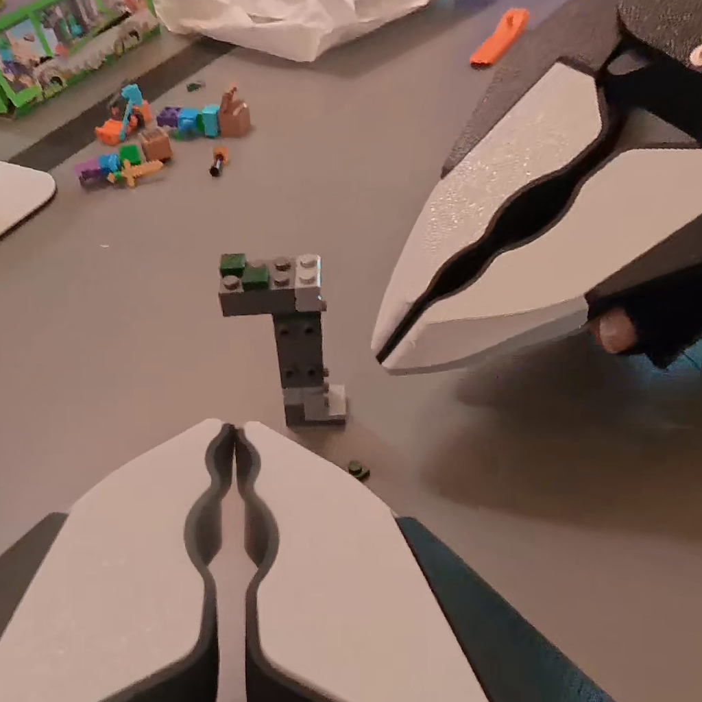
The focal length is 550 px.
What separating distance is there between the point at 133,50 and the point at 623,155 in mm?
510

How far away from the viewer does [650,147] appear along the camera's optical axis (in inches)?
6.78

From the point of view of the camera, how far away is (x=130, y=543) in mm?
79

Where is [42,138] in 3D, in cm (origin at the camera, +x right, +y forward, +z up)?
(-24.0, 42.6, 16.0)

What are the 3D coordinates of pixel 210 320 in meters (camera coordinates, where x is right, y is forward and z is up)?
(-0.071, 0.271, 0.014)

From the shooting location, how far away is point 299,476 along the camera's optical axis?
103 millimetres

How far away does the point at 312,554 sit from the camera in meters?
0.083

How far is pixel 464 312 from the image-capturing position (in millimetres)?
172

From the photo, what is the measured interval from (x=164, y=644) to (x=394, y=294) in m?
0.137

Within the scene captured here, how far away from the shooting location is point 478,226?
18.1cm

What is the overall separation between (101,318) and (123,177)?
0.135 metres

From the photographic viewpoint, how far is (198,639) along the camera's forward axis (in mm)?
64

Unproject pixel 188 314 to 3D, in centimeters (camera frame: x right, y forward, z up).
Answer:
(-8.3, 27.5, 1.7)

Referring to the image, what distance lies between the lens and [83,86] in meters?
0.493

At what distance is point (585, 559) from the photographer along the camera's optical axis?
18.6 centimetres
